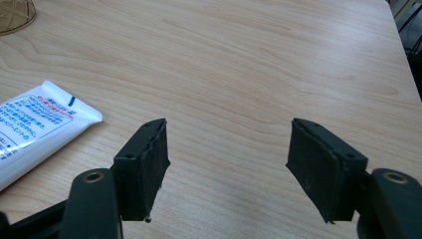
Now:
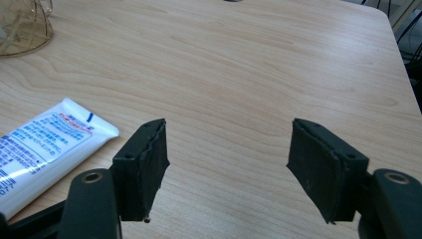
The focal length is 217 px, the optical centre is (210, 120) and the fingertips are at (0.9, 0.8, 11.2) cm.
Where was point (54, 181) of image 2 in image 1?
[29, 168]
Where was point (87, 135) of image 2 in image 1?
[66, 120]
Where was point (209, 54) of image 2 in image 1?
[202, 38]
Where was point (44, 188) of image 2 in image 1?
[17, 175]
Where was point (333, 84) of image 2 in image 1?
[332, 71]
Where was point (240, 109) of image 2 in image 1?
[233, 95]
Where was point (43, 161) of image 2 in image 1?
[14, 146]
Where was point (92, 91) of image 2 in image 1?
[75, 74]
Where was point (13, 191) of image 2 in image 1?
out of view
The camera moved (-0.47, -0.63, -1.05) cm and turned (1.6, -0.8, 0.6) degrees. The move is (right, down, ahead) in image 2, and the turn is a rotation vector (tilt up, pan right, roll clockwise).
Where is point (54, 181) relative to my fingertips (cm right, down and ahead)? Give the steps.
Same point in image 1: (29, 168)
Lens distortion: small
Without the rotation = (29, 168) rotated by (-1.6, 0.8, -0.6) degrees = (33, 176)
Parallax in x = 33 − 54 = -21 px
Pixels from centre = 33 − 210 = -177 px
Depth = (focal length × move right − pixels from centre × move ahead) / parallax = (217 × (-0.47) − (-177) × (-1.05)) / (-21) = (-101.99 − 185.85) / (-21) = -287.84 / (-21) = 13.7 cm
Right of the camera ≈ -10.0 cm
Down from the camera ≈ 3.9 cm
From the fingertips = (right, down, depth) − fingertips = (-10.0, 3.9, 13.7) − (0.9, 0.8, 11.2) = (-10.9, 3.1, 2.5) cm
Is that point where the fingertips would close? no
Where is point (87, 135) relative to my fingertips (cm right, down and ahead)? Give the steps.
Same point in image 1: (66, 120)
Lens distortion: small
Without the rotation = (66, 120) rotated by (-1.6, 0.8, -0.6) degrees = (70, 128)
Parallax in x = 70 − 87 = -17 px
Pixels from centre = 70 − 210 = -140 px
Depth = (focal length × move right − pixels from centre × move ahead) / parallax = (217 × (-0.47) − (-140) × (-1.05)) / (-17) = (-101.99 − 147) / (-17) = -248.99 / (-17) = 14.6 cm
Right of the camera ≈ -8.4 cm
Down from the camera ≈ 1.1 cm
From the fingertips = (right, down, depth) − fingertips = (-8.4, 1.1, 14.6) − (0.9, 0.8, 11.2) = (-9.3, 0.3, 3.4) cm
Is that point where the fingertips would close? no
